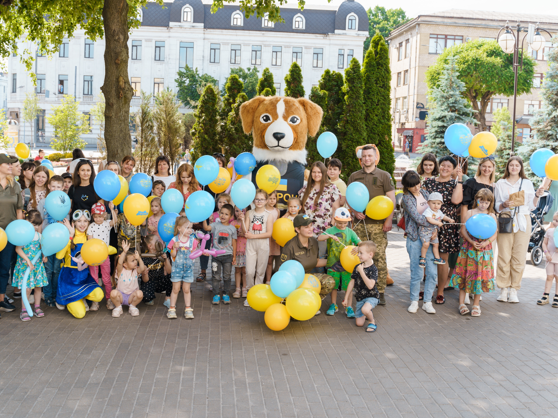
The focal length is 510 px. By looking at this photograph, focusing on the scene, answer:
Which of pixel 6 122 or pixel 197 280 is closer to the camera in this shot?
pixel 197 280

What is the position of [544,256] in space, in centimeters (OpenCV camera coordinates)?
(496, 89, 971)

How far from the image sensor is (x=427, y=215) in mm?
6548

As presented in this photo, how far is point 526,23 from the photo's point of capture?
52.2 m

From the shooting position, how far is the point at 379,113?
15063 millimetres

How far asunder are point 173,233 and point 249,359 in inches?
82.8

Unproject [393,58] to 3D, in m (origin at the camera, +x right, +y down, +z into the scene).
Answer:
(12.64, -16.71, 56.36)

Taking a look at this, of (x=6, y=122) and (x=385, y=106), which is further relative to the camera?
(x=6, y=122)

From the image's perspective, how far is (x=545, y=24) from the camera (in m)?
51.9

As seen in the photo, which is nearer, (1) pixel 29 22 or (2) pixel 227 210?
(2) pixel 227 210

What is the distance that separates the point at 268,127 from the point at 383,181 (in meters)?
2.14

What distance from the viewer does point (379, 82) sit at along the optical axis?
49.4ft

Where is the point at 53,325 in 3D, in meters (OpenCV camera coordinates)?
(-2.66, 1.37, 5.88)

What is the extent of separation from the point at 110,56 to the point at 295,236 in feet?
17.3

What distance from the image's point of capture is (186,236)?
20.4 feet

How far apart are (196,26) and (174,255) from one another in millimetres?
43133

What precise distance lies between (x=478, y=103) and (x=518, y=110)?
1332 cm

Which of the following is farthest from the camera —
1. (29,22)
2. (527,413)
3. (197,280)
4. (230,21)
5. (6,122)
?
(230,21)

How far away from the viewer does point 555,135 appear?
17005mm

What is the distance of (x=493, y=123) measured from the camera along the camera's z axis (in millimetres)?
37548

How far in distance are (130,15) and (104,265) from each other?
31.2ft

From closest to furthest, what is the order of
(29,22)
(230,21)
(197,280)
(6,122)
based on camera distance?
(197,280) < (29,22) < (6,122) < (230,21)

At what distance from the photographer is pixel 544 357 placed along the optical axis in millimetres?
5427
